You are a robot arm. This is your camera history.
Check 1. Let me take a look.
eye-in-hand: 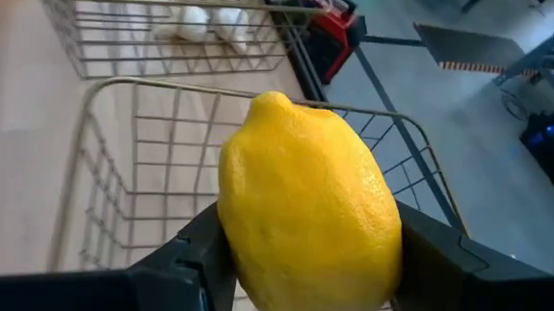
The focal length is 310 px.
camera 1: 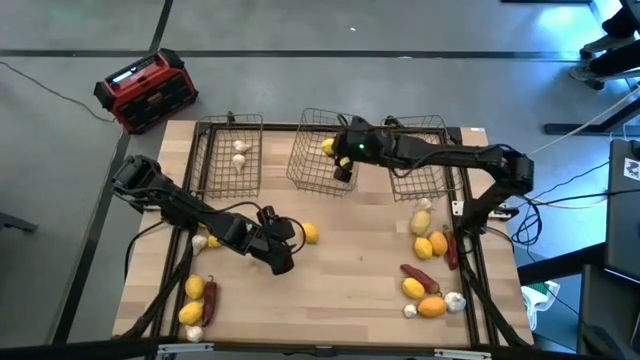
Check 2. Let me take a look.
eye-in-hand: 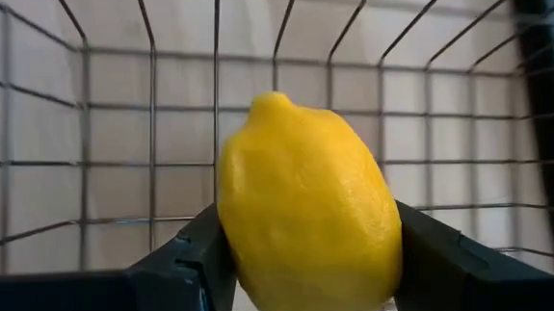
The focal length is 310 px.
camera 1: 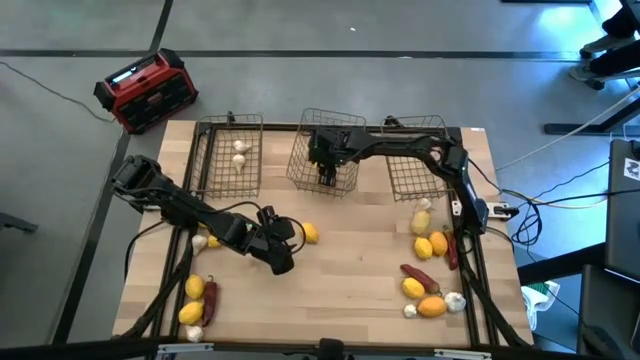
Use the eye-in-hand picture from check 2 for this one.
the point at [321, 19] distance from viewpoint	6 inches
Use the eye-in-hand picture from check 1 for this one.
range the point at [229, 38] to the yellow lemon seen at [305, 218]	16 inches
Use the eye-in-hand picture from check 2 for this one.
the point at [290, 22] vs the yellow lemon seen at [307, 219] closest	the yellow lemon seen at [307, 219]
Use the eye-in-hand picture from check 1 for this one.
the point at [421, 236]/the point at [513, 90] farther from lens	the point at [513, 90]
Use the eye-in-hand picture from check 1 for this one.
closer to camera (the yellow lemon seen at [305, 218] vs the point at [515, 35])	the yellow lemon seen at [305, 218]
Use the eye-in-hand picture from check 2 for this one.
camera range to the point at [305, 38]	6 inches
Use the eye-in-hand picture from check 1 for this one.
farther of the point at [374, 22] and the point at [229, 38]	the point at [374, 22]
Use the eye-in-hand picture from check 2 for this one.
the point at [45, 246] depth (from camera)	5 inches
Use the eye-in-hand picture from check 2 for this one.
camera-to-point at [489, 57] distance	6 inches
